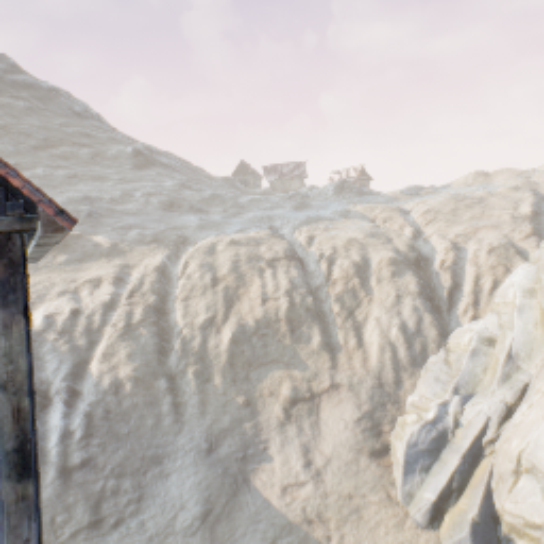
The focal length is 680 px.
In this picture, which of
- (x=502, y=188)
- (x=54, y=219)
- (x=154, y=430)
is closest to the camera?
(x=54, y=219)

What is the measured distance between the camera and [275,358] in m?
37.8

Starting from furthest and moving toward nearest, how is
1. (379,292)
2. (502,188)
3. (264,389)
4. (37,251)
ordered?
(502,188)
(379,292)
(264,389)
(37,251)

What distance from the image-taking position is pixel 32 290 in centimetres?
4630

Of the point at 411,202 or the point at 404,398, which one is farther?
the point at 411,202

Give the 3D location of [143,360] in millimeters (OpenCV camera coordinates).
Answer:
(-6735, 4252, 37483)

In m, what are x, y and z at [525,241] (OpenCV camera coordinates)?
(16.00, -2.22, 43.15)

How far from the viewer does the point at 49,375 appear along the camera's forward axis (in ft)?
120

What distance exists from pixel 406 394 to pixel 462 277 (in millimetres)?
10732

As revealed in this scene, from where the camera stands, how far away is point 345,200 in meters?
73.7

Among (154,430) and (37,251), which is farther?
(154,430)

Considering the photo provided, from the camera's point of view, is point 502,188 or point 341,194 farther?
point 341,194

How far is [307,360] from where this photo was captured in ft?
123

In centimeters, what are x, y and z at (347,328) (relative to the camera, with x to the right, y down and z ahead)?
(424, 278, 3937)

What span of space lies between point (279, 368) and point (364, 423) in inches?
239

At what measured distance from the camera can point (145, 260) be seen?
5189 cm

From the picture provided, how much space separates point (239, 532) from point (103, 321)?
1778 centimetres

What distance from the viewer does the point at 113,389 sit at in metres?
34.9

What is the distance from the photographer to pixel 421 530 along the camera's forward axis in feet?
87.0

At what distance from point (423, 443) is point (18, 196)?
86.0ft

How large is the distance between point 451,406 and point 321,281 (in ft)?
53.4

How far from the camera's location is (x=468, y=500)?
87.7 feet

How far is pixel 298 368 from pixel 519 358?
1121 centimetres
